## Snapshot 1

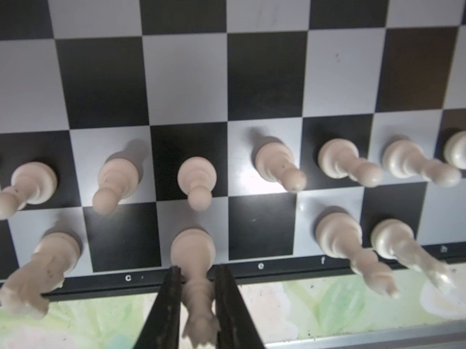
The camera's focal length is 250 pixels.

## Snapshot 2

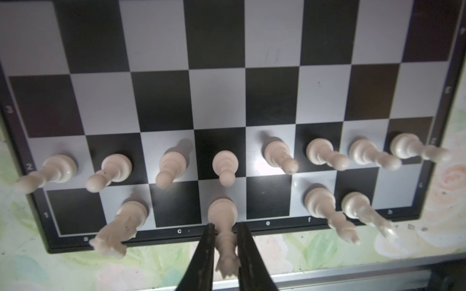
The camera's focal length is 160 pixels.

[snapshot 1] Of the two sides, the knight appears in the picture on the left.
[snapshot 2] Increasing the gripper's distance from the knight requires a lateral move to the right.
